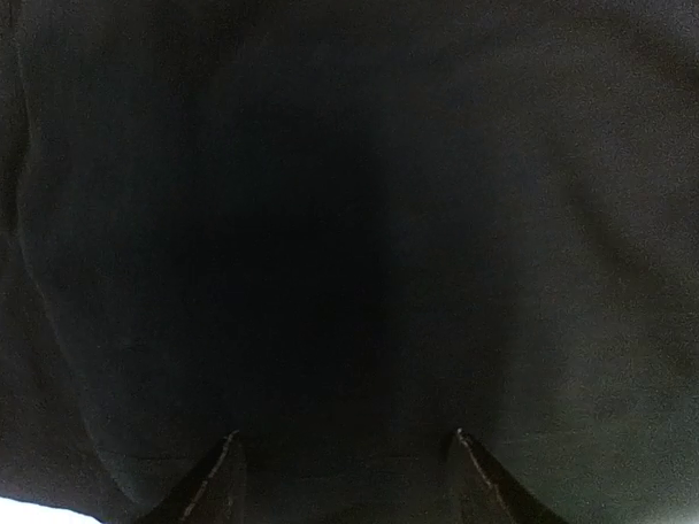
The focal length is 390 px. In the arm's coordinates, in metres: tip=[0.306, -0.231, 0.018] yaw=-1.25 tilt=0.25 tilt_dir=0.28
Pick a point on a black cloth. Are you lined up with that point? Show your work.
Black cloth: at (344, 218)
Where the gripper would land: (346, 451)
Gap right in the image ≈ 0.000 m
Gap up in the image ≈ 0.061 m
Image right, in the arm's axes = (cos(yaw), sin(yaw)) = (cos(-1.25), sin(-1.25)) = (0.315, -0.949)
Image up, in the arm's axes = (-sin(yaw), cos(yaw)) = (0.949, 0.315)
Move = gap right × image right + gap up × image up = 0.000 × (0.315, -0.949) + 0.061 × (0.949, 0.315) = (0.058, 0.019) m
Target = tip + move = (0.306, -0.231) + (0.058, 0.019) = (0.364, -0.212) m
Distance to move = √(0.058² + 0.019²) = 0.061 m
Lined up (within 0.02 m)? 0.061 ≥ 0.02, so no
